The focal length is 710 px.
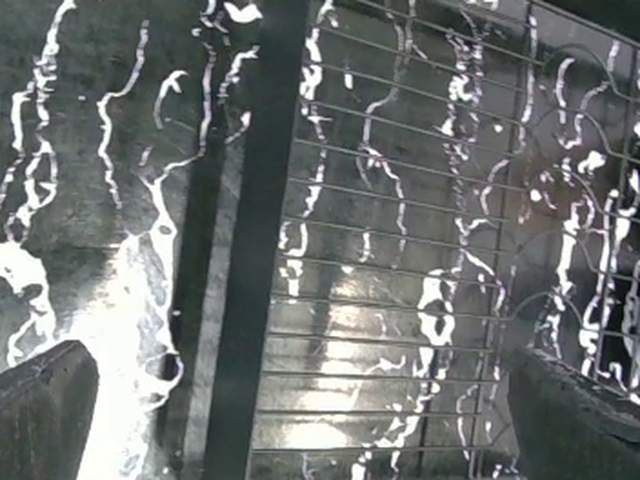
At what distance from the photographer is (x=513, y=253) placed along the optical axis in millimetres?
419

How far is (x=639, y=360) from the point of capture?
1.573 ft

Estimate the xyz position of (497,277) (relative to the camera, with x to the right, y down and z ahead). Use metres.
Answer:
(0.103, 0.022, 0.414)

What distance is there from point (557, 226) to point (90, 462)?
11.74 inches

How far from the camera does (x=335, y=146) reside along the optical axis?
0.36 metres

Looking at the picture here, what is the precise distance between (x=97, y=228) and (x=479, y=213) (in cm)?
21.2

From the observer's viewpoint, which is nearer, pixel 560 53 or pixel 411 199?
pixel 411 199

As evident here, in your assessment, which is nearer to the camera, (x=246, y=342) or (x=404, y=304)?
(x=246, y=342)

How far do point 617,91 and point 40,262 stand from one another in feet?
1.19

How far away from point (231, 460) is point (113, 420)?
0.07 metres

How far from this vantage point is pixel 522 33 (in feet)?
1.37

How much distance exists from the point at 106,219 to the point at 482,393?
23.7 centimetres

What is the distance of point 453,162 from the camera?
1.296ft

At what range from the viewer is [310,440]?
1.170 feet

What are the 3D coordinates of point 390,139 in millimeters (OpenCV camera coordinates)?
(37, -53, 374)

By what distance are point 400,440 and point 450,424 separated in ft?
0.11

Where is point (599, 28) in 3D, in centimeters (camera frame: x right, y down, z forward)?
(16.1, -12.2, 41.1)

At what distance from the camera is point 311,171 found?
0.35 m

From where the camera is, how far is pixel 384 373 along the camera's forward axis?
377mm

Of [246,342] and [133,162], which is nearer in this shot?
[246,342]

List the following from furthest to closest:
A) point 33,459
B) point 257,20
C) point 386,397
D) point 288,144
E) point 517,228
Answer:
point 517,228 → point 386,397 → point 257,20 → point 288,144 → point 33,459

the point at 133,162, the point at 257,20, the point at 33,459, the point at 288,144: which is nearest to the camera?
the point at 33,459

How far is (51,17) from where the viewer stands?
29.1 cm
